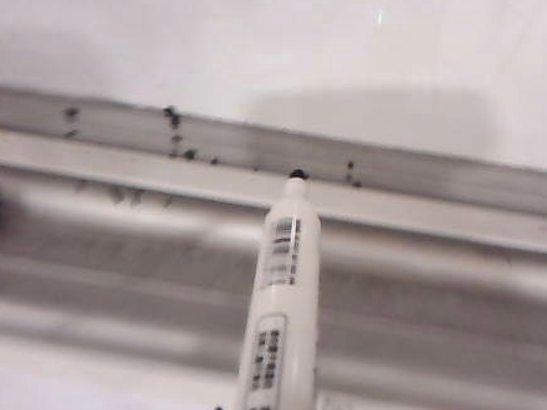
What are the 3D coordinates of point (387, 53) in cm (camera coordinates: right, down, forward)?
(3.4, -4.6, 16.9)

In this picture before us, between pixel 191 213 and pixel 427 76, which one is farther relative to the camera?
pixel 191 213

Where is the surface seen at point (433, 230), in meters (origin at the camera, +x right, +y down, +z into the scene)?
(0.059, 0.009, 0.204)

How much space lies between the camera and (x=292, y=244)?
130mm

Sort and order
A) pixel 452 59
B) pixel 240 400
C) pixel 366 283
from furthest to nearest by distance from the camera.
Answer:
1. pixel 366 283
2. pixel 452 59
3. pixel 240 400

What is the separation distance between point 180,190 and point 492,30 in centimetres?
11.9

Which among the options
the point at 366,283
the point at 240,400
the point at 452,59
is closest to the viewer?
the point at 240,400

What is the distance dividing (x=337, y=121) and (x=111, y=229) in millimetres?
89

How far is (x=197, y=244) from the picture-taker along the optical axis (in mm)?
204

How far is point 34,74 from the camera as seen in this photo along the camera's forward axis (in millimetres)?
202

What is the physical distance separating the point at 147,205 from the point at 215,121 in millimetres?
41

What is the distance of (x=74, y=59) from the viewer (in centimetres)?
19.5

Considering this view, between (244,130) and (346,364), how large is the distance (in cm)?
8.5

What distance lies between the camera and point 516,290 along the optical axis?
192 millimetres

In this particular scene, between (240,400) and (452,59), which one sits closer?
(240,400)

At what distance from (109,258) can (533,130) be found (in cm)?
14.5

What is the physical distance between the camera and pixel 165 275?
0.191m

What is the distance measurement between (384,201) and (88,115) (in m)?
0.108

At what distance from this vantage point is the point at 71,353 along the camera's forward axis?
0.558 ft

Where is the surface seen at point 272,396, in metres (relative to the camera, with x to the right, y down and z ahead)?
(0.000, 0.032, 0.095)

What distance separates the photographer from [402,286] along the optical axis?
192mm

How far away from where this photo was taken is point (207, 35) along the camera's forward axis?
178 millimetres

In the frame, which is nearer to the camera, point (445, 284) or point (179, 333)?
point (179, 333)
